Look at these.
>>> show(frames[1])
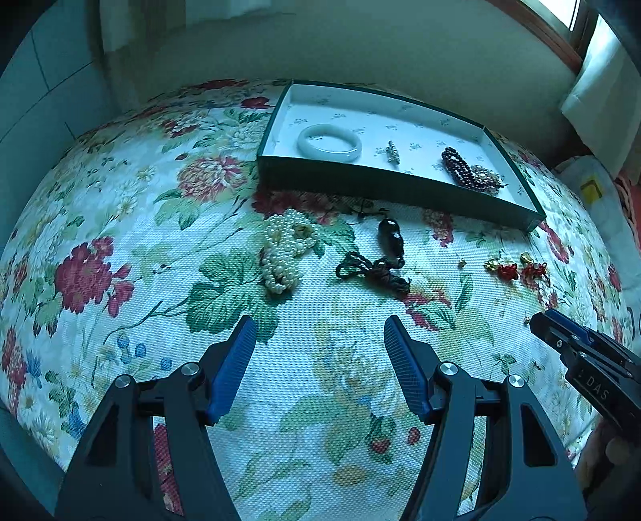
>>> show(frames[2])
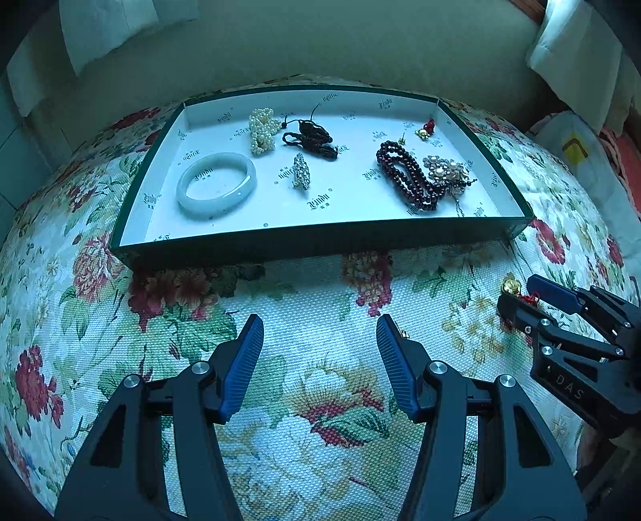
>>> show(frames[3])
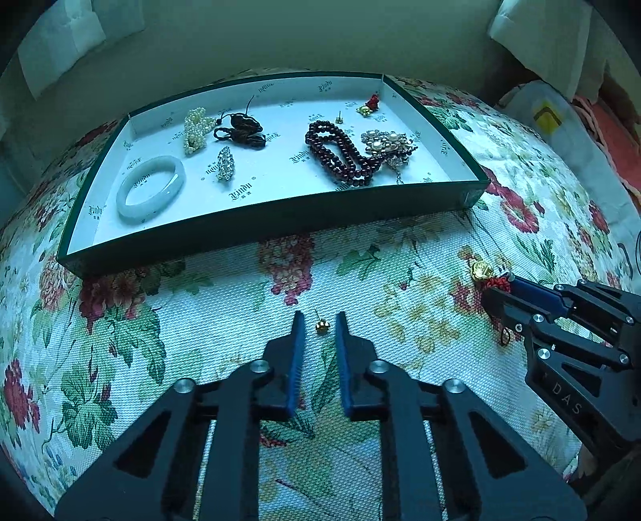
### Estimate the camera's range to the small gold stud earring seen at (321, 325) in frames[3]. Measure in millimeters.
127 millimetres

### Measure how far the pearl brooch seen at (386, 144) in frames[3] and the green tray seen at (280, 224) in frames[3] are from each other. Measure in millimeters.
127 millimetres

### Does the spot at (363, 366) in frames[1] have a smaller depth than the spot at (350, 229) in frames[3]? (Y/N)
Y

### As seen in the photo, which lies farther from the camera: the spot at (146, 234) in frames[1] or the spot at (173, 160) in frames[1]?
the spot at (173, 160) in frames[1]

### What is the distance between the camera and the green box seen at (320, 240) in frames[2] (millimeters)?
143 millimetres

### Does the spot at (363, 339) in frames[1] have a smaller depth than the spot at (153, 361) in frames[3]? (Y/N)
N

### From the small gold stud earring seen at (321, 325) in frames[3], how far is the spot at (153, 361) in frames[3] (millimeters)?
102 millimetres

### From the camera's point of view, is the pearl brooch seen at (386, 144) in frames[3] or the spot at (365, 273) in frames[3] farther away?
the pearl brooch seen at (386, 144) in frames[3]

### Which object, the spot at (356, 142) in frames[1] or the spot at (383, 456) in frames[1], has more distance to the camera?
the spot at (356, 142) in frames[1]

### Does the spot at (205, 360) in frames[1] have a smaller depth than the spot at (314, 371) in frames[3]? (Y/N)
Y

